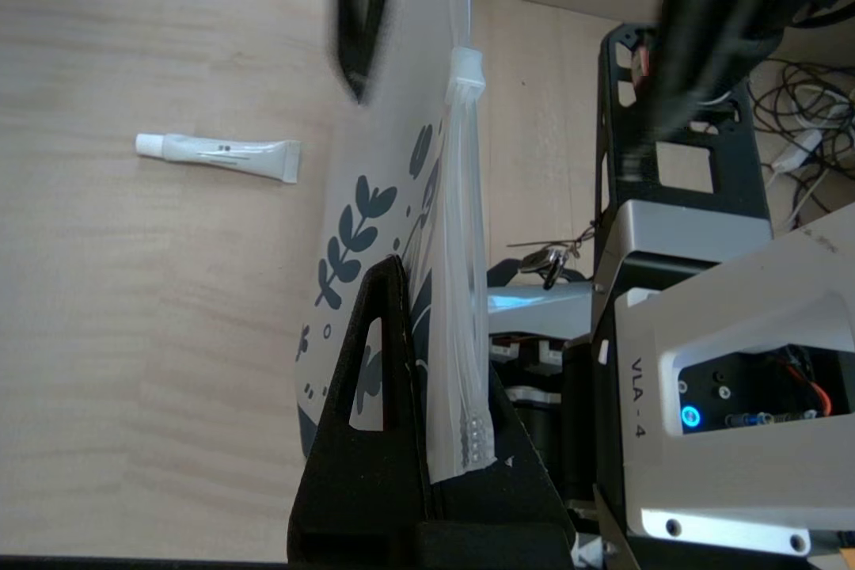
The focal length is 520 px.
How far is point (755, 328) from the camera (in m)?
0.31
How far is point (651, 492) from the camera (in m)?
0.37
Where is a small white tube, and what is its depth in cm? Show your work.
Pixel: (267, 159)
Edge pixels: (138, 153), (298, 162)
Span in pixels = √((298 − 138)² + (162 − 153)²) = 160 px
Physical span ≈ 7.4 cm
Distance from the camera = focal length × physical span / span in pixels = 520 × 7.4 / 160 = 24.1 cm
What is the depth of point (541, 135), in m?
1.22
